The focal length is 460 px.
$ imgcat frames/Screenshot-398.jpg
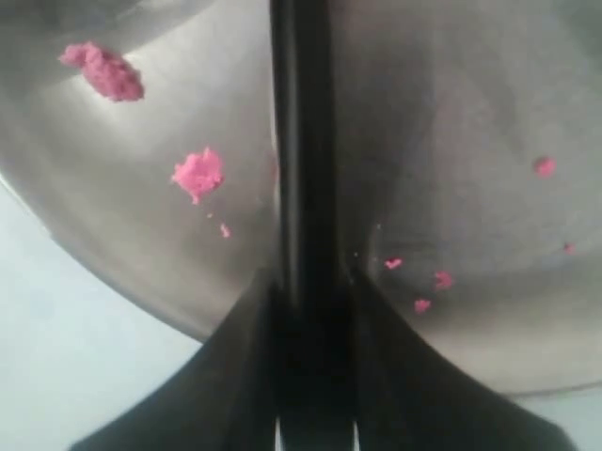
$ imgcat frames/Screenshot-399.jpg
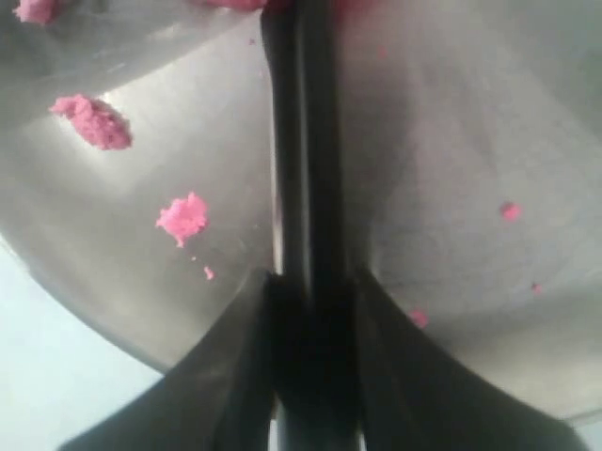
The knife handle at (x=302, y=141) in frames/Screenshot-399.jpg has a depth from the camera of eleven centimetres.
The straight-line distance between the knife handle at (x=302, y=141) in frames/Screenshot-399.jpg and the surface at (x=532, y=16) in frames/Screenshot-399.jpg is six centimetres.
